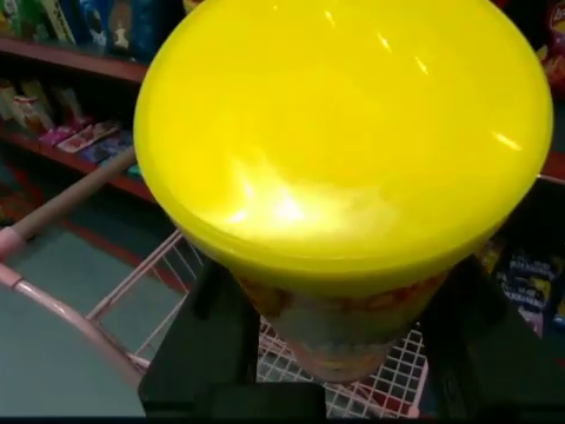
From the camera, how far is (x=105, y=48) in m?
1.086

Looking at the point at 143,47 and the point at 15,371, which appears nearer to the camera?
the point at 143,47

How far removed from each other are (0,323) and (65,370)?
0.404m

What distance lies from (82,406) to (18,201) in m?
1.233

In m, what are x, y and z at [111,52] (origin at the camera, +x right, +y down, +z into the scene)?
(-0.449, -0.420, 1.047)

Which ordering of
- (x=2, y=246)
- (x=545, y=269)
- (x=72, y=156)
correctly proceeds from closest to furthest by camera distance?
(x=2, y=246) < (x=545, y=269) < (x=72, y=156)

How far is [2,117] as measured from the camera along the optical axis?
1760 millimetres

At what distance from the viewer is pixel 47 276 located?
1.750 metres

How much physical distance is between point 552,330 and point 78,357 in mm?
1480

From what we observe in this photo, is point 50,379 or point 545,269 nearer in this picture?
point 545,269

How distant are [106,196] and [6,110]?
1.721 ft

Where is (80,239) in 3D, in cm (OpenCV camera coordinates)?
(-96.0, 13.5, 189.3)

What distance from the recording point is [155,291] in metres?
1.562

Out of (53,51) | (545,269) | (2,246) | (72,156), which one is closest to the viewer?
(2,246)

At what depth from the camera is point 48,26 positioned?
122.9 centimetres

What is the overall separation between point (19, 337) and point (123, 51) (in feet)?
3.896

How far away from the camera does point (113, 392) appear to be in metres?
1.307

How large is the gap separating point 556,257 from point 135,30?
43.90 inches

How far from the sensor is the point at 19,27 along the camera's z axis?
1.247 metres

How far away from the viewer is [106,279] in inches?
67.59

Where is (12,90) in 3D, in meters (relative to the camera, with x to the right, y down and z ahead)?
(-1.106, -0.500, 1.654)

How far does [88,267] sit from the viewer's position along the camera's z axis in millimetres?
1768

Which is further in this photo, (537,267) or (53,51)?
(53,51)
